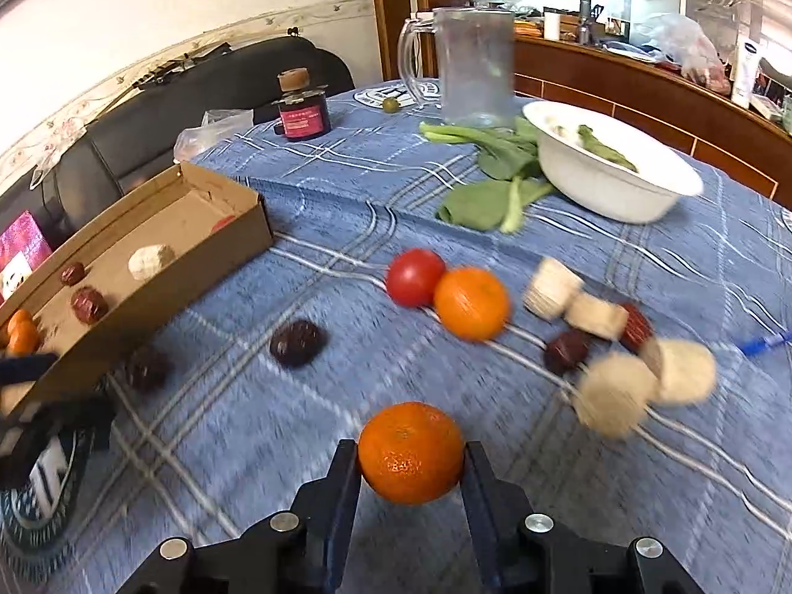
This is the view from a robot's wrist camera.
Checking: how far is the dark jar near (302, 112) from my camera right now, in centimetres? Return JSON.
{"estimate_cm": 35.7}
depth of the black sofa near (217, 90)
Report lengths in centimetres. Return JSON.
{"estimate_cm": 85.9}
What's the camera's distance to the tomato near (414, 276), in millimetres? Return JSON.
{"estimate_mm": 181}
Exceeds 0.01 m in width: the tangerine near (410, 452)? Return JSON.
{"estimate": true}
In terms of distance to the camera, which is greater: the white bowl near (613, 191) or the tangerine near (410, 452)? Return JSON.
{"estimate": "white bowl"}
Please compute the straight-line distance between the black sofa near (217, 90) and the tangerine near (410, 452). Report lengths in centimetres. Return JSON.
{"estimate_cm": 129.2}
